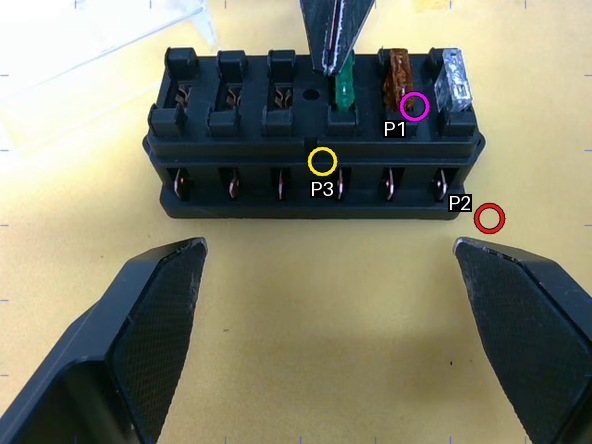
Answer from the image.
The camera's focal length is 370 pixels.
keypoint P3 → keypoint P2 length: 0.06 meters
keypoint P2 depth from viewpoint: 0.11 meters
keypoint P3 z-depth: 0.10 meters
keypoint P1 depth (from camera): 0.10 meters
